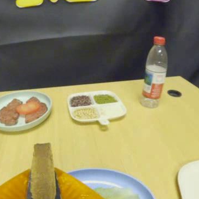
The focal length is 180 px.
Operator: Estimate depth: the blue plate @ (133,187). I need it in cm. Leave out the unit.
Robot: 26.2
Operator: What's farther from the viewpoint: pixel (192,105) or pixel (165,153)?
Robot: pixel (192,105)
Operator: Which one is more in the foreground, pixel (184,12) or pixel (150,168)?
Robot: pixel (150,168)
Operator: Is pixel (151,170) farther from the camera than pixel (52,52), or is it the other way around?
Robot: pixel (52,52)
